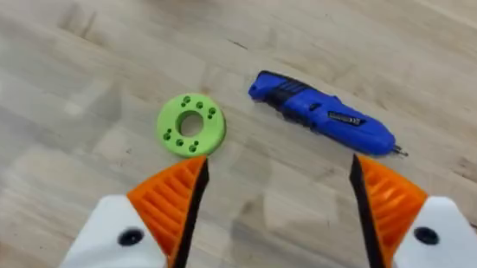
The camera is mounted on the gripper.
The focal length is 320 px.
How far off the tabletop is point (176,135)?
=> 0.019 m.
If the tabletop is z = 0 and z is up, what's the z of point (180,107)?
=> 0.019 m.
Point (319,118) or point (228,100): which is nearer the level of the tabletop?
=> Point (228,100).
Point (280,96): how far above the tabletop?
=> 0.035 m.
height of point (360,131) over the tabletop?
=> 0.041 m.
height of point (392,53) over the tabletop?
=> 0.000 m.
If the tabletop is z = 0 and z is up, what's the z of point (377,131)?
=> 0.042 m.
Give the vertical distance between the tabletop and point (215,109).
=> 0.019 m.
